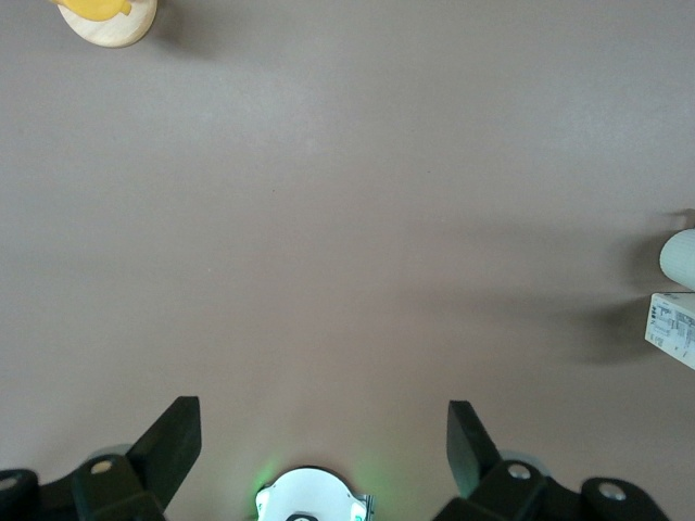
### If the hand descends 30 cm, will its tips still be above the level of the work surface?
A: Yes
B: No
A

